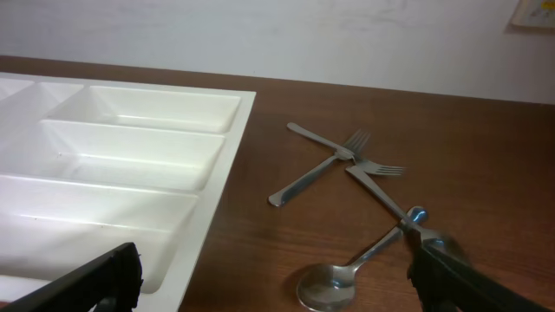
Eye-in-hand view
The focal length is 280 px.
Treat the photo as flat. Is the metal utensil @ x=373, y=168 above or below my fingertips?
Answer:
above
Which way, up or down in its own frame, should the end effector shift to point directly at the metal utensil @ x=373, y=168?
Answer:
down
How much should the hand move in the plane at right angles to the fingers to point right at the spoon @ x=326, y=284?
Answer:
right by 4.4 cm / down by 13.4 cm
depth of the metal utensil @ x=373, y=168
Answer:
roughly 37.7 cm
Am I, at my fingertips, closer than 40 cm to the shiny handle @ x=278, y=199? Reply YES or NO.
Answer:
YES
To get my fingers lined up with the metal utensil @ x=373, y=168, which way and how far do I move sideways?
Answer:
right by 13.0 cm
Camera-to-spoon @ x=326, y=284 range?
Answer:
roughly 24.5 cm
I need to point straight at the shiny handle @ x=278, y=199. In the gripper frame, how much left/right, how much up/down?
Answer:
right by 0.3 cm / down by 11.1 cm
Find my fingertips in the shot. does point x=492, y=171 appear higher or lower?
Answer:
higher
